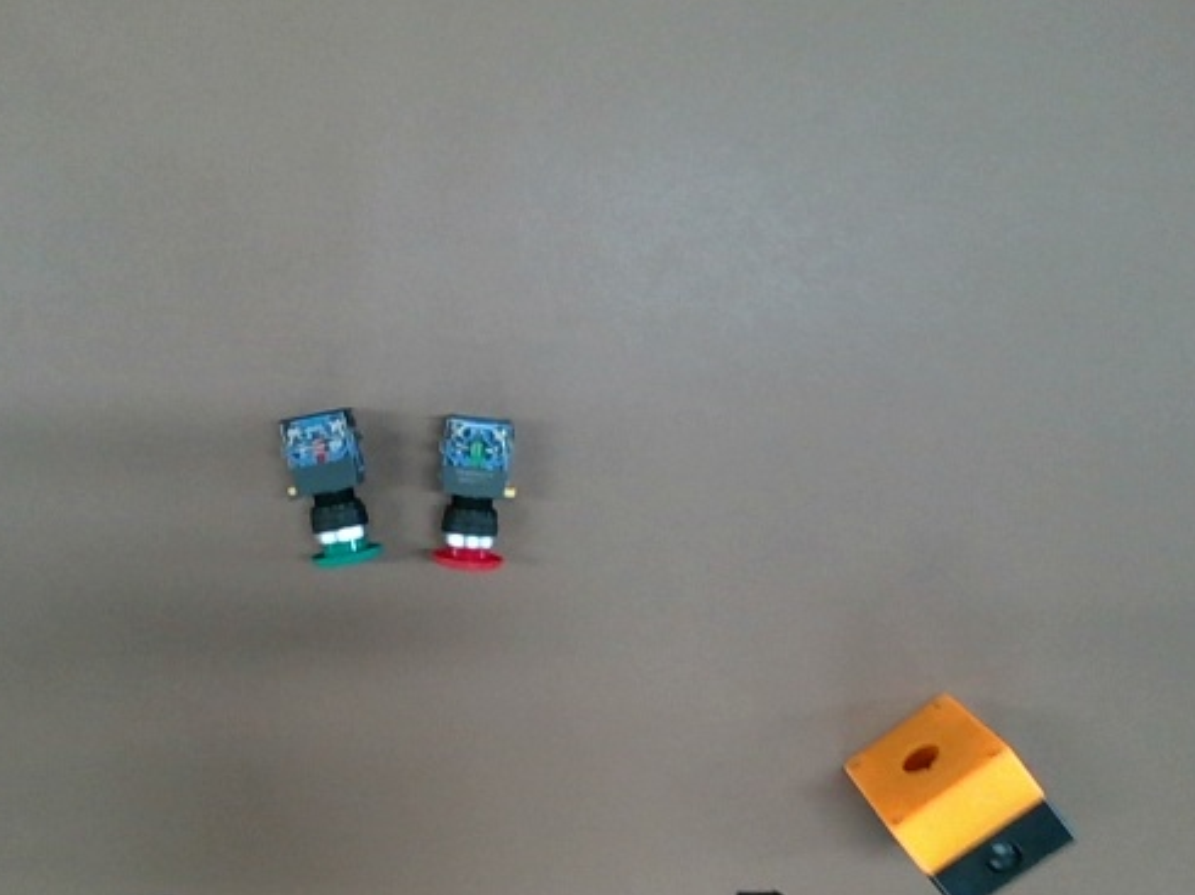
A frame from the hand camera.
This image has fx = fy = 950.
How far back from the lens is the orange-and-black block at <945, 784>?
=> 47.7 cm
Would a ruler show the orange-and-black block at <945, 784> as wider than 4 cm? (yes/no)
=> yes
